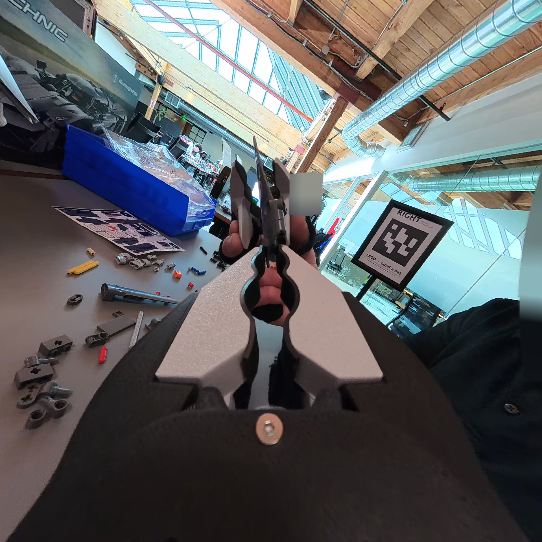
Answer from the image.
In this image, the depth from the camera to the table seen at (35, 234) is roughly 28.1 cm.
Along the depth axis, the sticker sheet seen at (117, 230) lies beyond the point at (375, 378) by 33.5 cm.
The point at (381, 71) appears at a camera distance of 346.8 cm.
